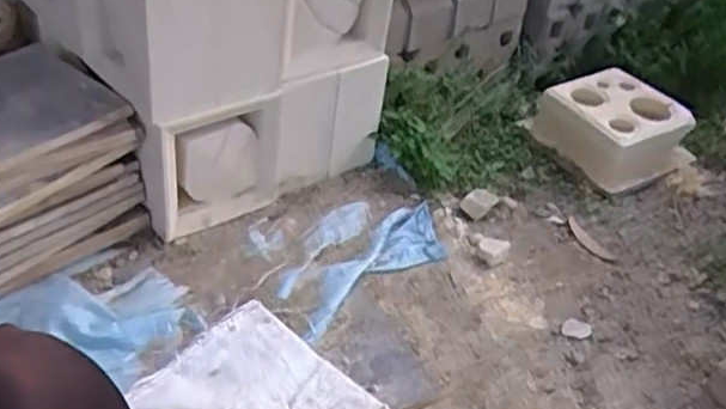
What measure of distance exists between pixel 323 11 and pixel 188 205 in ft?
1.191

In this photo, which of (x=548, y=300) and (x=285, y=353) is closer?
(x=285, y=353)

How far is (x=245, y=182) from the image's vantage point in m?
1.140

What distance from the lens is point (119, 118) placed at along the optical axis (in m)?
0.925

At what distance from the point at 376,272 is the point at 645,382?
392 mm

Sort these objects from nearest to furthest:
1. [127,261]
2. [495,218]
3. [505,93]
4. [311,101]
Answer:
[127,261], [311,101], [495,218], [505,93]

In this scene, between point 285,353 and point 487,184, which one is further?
point 487,184

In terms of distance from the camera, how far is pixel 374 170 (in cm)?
129.5

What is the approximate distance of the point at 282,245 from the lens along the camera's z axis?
1.106 m

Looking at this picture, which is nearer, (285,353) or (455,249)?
(285,353)

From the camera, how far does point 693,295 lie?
1154mm

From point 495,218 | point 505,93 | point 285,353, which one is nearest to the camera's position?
point 285,353

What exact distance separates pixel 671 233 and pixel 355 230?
570 mm

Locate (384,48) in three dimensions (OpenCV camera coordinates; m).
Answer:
(0.035, -0.261, 1.229)

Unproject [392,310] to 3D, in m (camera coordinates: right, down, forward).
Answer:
(0.042, 0.150, 1.029)

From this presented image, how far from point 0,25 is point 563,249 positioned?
100.7 cm

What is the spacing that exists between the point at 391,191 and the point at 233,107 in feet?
1.160

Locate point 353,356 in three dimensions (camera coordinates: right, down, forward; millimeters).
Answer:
(-13, 198, 936)

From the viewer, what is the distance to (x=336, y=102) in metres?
1.169

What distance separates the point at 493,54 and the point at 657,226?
474mm

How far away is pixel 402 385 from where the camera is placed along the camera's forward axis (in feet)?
3.028

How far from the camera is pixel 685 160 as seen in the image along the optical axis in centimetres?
148.3

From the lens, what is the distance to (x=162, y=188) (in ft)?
3.336
